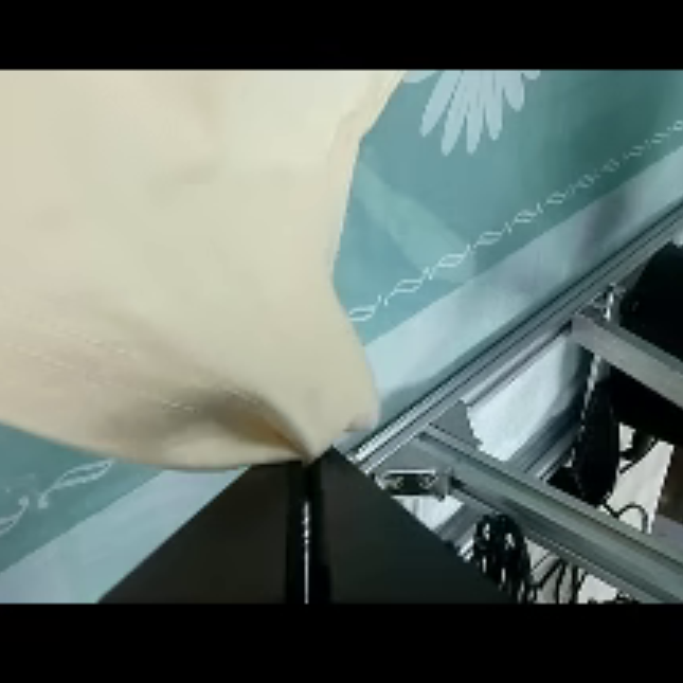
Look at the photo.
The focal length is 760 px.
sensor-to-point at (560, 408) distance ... 55.9 centimeters
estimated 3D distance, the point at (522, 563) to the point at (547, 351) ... 17.9 centimeters
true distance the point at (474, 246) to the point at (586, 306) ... 14.0 centimeters
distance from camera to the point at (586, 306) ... 49.5 centimeters
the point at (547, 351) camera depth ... 48.6 centimeters
